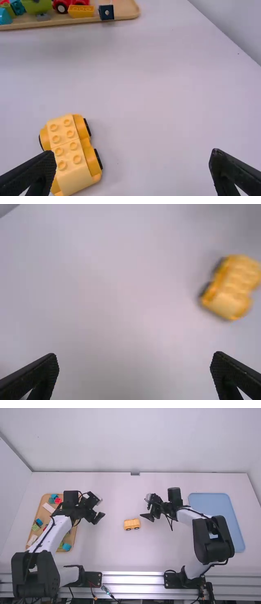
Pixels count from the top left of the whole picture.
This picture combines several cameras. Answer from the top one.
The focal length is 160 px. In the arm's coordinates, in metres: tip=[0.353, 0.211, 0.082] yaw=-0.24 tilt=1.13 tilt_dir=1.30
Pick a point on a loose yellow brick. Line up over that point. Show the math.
Loose yellow brick: at (80, 11)
Where the gripper would land: (126, 192)
Offset right in the image ≈ -0.121 m
Offset up in the image ≈ 0.388 m
Image right, in the arm's axes = (cos(yaw), sin(yaw)) = (cos(-0.24), sin(-0.24)) = (0.971, -0.238)
Image up, in the arm's axes = (-sin(yaw), cos(yaw)) = (0.238, 0.971)
Move = offset right × image right + offset up × image up = -0.121 × (0.971, -0.238) + 0.388 × (0.238, 0.971) = (-0.025, 0.406) m
Goal = tip + move = (0.353, 0.211) + (-0.025, 0.406) = (0.328, 0.617) m
Distance to move = √((-0.025)² + 0.406²) = 0.407 m
Lined up before moving (within 0.02 m)? 0.407 ≥ 0.02, so no
